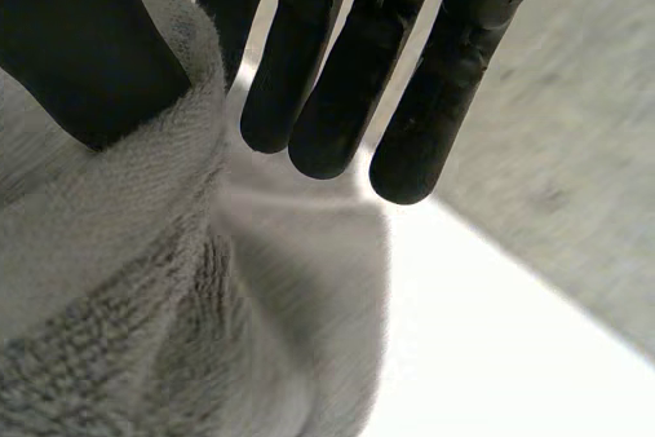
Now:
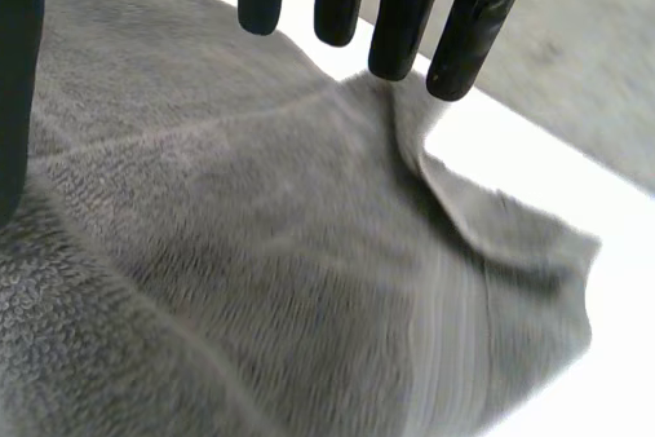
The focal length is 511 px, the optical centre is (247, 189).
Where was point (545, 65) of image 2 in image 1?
[547, 210]
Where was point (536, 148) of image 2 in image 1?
[542, 304]
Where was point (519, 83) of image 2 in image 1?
[518, 226]
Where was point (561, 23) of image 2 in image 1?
[565, 169]
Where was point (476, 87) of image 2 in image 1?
[469, 224]
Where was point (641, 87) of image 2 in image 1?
[651, 248]
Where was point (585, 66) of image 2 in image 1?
[591, 217]
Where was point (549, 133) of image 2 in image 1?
[549, 286]
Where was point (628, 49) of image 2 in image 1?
[637, 206]
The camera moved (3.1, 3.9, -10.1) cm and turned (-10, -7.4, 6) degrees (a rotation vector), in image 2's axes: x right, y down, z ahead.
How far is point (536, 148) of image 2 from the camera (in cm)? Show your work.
In image 1: (542, 304)
Lens distortion: small
Corrected for the turn = (542, 304) rotated by (10, 7.4, -6) degrees = (637, 182)
Shift in x = 637 - 536 = 101 px
Pixels from centre = 637 - 247 = 390 px
Depth = (focal length · move right - pixels from centre · move ahead) / shift = (511 · 3.1 - 390 · (-10.1)) / 101 = (1584.1 - (-3939)) / 101 = 5523.1 / 101 = 54.7 cm
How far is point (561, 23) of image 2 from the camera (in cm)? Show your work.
In image 1: (565, 169)
Lens distortion: small
Corrected for the turn = (565, 169) rotated by (10, 7.4, -6) degrees = (667, 30)
Shift in x = 667 - 561 = 106 px
Pixels from centre = 667 - 247 = 420 px
Depth = (focal length · move right - pixels from centre · move ahead) / shift = (511 · 3.1 - 420 · (-10.1)) / 106 = (1584.1 - (-4242)) / 106 = 5826.1 / 106 = 55.0 cm
